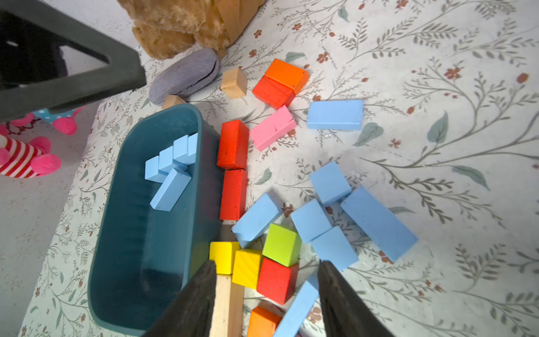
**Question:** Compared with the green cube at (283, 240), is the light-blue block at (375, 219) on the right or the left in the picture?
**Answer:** right

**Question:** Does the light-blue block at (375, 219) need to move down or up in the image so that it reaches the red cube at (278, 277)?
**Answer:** down

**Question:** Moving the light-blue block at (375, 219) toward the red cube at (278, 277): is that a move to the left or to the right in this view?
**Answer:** left

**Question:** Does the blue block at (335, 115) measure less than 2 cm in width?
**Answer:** No

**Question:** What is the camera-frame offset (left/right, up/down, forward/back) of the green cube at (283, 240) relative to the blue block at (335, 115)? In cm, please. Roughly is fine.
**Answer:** left by 6, down by 12, back by 3

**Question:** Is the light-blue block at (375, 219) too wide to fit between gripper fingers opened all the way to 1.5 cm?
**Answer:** Yes

